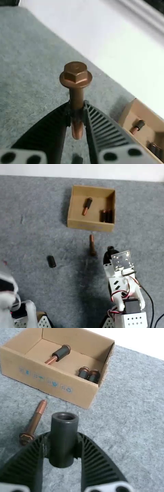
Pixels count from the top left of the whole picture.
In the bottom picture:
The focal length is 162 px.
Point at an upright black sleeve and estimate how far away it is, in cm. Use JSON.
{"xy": [63, 434], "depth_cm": 11.0}
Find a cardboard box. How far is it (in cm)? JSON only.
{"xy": [49, 379], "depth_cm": 23.6}
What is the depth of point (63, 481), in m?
0.18
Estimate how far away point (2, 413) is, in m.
0.22
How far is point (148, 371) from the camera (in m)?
0.36
